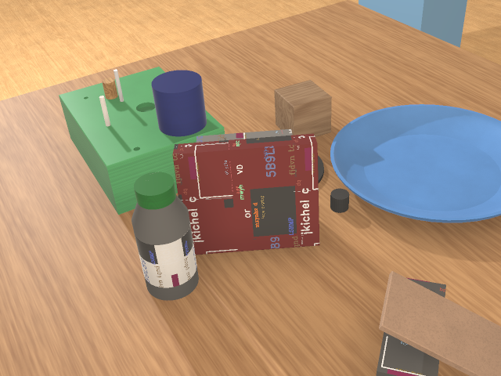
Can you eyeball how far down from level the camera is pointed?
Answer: 37 deg
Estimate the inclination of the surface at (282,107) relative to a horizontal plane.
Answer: 90 deg
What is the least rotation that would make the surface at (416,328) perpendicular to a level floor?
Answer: 66 deg
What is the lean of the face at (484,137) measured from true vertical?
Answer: 68 deg
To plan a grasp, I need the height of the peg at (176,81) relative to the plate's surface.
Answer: 0.047 meters
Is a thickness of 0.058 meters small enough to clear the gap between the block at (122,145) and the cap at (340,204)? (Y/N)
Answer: Y
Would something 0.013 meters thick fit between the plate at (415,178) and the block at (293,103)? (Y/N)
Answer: Y
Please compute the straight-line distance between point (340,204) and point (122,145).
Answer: 0.216 meters
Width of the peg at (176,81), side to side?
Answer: 0.048 meters
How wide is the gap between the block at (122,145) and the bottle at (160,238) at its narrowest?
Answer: 0.090 meters
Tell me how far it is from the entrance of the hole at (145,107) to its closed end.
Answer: 0.005 meters
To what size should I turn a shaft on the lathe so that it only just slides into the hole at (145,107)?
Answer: 0.021 meters
